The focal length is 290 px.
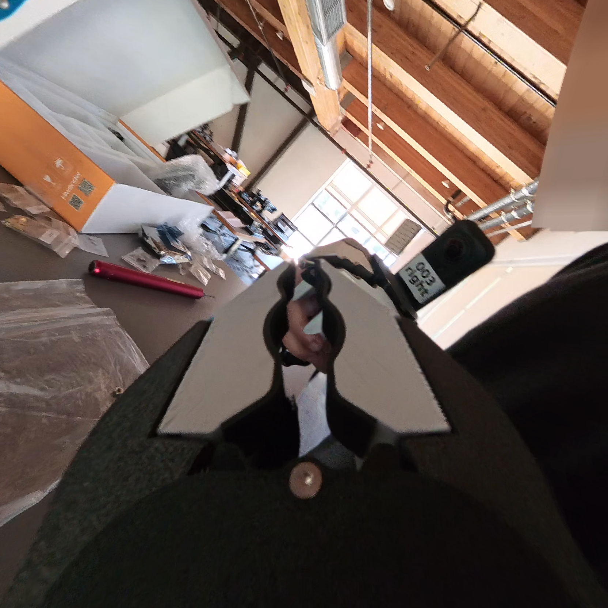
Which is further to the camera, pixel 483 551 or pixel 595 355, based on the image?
pixel 595 355

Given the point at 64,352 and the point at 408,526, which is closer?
the point at 408,526

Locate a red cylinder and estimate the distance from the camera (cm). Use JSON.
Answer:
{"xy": [145, 278], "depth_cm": 39.4}

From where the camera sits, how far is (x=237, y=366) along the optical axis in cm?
7.9

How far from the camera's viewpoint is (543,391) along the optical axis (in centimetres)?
21.7

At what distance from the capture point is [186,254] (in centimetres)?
53.2

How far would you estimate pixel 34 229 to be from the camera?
328 millimetres

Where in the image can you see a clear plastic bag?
(27,375)

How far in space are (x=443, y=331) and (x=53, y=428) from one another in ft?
14.395

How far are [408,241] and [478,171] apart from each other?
260.3cm

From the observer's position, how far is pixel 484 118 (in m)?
2.982

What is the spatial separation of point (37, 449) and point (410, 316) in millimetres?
277

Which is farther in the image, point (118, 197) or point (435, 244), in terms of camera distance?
point (118, 197)

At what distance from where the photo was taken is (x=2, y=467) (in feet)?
0.586

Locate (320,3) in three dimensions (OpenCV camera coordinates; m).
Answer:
(0.151, -2.828, 2.619)

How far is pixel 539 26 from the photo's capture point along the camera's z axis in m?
1.829

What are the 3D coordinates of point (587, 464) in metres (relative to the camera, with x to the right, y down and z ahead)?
(0.167, 0.094, 0.175)

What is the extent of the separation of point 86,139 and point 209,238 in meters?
4.239

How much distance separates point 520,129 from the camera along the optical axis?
292.9cm
